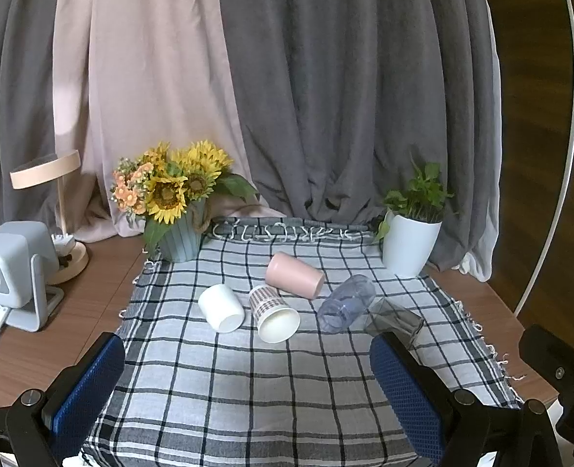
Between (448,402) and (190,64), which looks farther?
(190,64)

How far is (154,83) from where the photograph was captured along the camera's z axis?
608 mm

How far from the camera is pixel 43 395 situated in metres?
0.053

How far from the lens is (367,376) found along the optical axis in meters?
0.433

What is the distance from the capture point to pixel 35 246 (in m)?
0.409

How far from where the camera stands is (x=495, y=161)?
0.639 metres

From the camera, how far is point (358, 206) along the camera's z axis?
798mm

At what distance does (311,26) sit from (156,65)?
1.231 ft

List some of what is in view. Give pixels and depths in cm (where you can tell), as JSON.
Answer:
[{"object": "patterned paper cup", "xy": [274, 313], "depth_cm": 47.6}, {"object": "pink cup", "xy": [295, 274], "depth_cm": 58.8}, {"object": "potted plant", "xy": [413, 231], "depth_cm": 63.4}, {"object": "dark glass cup", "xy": [394, 322]}, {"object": "projector", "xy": [7, 270], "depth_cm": 33.2}, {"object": "checked cloth", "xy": [251, 396], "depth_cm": 38.4}]

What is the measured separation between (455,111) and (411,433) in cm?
74.7

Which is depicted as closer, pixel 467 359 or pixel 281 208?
pixel 467 359

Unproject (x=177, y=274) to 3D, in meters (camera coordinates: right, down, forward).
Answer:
(-0.246, 0.092, 0.641)

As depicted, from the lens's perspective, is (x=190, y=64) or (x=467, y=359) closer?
(x=467, y=359)

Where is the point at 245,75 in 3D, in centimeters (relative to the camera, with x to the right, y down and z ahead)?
(-9.0, -39.1, 66.0)

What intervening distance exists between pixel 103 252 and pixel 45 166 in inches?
12.55

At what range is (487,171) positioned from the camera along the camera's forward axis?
24.42 inches

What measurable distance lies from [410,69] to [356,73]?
14.4 centimetres

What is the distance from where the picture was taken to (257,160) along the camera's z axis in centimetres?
79.6
